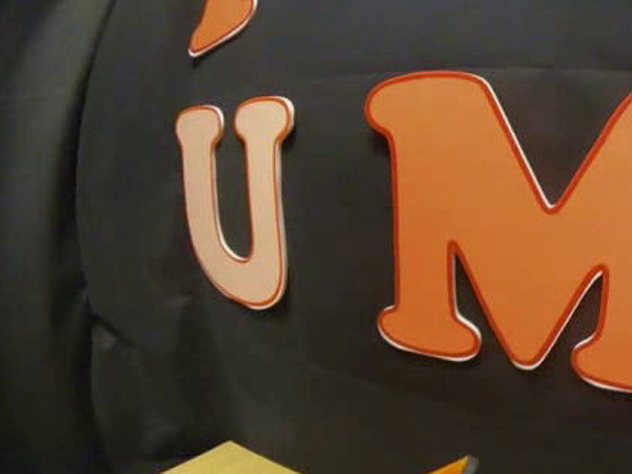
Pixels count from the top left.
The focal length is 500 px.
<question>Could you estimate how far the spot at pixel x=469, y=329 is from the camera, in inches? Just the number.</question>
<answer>16.7</answer>
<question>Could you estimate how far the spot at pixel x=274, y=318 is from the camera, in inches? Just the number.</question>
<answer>25.5</answer>
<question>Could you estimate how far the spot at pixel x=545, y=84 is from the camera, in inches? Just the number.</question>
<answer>13.0</answer>
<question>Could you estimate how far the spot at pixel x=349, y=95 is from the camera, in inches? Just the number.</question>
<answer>18.6</answer>
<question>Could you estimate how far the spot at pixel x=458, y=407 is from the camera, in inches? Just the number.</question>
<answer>18.5</answer>
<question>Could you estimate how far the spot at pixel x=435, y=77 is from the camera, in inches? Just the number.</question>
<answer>15.6</answer>
